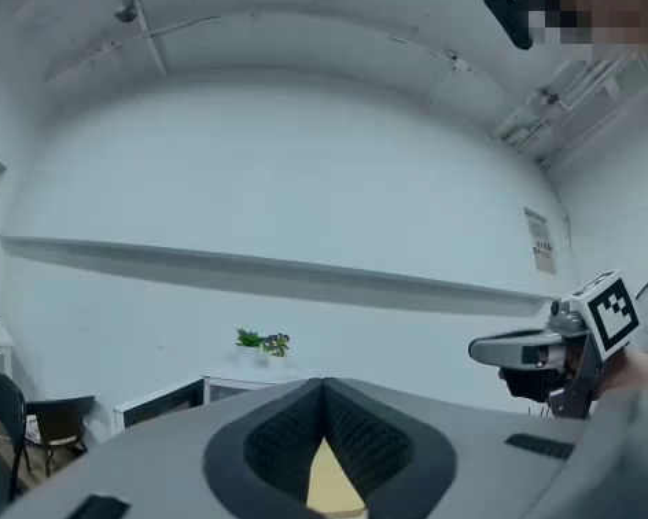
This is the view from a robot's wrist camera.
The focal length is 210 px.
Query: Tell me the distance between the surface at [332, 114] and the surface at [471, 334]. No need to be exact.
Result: 175 centimetres
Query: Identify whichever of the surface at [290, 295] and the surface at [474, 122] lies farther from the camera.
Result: The surface at [474, 122]
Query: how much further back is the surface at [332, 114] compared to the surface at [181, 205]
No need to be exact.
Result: 34 centimetres
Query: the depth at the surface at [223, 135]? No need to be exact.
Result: 111 centimetres
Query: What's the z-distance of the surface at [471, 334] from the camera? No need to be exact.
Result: 115 centimetres
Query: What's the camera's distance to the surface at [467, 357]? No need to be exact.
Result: 111 centimetres
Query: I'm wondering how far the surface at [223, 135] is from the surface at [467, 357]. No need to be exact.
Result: 209 centimetres
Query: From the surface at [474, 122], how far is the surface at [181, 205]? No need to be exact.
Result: 254 centimetres
